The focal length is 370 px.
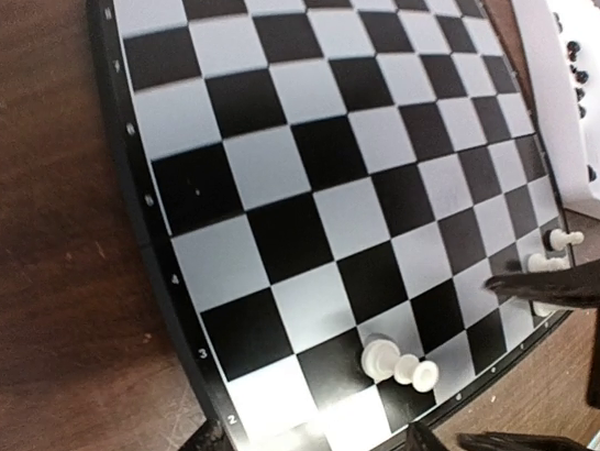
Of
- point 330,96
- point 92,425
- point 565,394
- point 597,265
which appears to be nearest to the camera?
point 597,265

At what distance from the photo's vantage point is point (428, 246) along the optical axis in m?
0.183

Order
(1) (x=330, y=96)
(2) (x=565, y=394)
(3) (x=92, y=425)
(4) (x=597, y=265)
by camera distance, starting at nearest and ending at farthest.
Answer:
1. (4) (x=597, y=265)
2. (3) (x=92, y=425)
3. (1) (x=330, y=96)
4. (2) (x=565, y=394)

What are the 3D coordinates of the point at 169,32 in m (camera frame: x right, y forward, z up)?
(-0.061, 0.151, 0.090)

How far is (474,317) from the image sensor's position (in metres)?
0.189

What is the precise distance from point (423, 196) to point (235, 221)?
98 mm

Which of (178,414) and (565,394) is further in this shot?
(565,394)

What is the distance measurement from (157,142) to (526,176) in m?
0.229

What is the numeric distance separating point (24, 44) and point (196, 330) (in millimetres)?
168

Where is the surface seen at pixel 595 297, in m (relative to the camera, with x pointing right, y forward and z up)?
(0.114, 0.110, -0.026)

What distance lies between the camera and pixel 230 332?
0.145m

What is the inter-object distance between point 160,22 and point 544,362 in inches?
13.35

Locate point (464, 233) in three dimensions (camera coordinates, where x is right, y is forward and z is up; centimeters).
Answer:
(9.1, 19.3, -0.4)

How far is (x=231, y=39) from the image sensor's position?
0.527ft

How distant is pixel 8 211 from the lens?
5.19 inches

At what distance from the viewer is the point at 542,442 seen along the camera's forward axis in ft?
0.403

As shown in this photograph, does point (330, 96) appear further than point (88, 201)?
Yes

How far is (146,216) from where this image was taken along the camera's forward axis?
0.458 feet

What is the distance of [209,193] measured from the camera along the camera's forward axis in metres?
0.149

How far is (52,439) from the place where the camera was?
0.124 metres

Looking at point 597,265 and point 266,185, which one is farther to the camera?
point 266,185

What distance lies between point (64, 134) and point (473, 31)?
0.264m

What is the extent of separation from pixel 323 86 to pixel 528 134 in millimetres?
163
